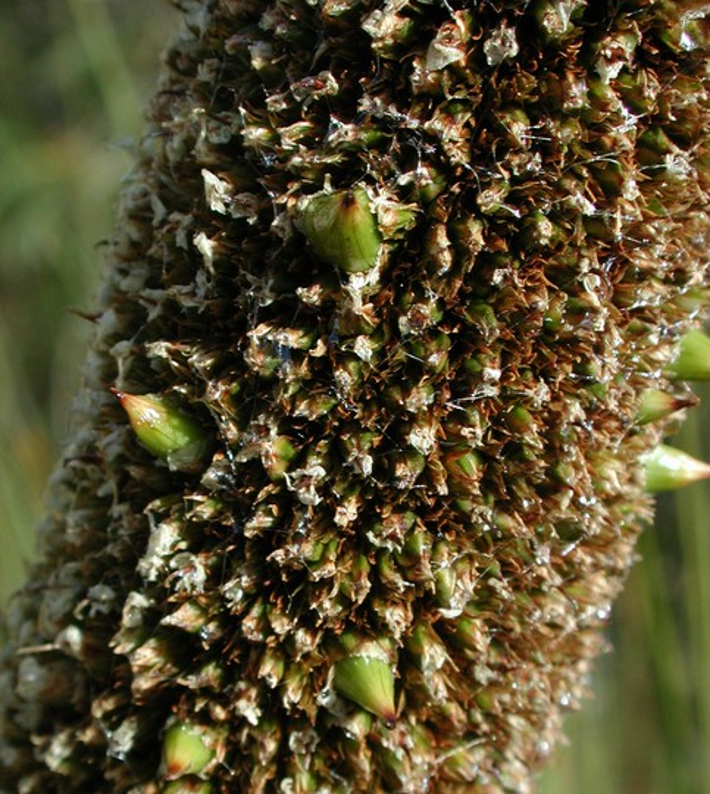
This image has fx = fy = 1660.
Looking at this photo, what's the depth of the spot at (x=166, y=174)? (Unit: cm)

Somewhere near 16.6cm.

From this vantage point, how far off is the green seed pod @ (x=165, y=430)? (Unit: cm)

Looks like 15.8cm.

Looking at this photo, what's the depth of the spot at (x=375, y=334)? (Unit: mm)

That's 153mm.

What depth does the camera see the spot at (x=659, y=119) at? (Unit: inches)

Somewhere near 6.1in.

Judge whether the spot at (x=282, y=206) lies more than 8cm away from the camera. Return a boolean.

true

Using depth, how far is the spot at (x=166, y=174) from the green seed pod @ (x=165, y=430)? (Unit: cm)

They're about 2.7cm apart.

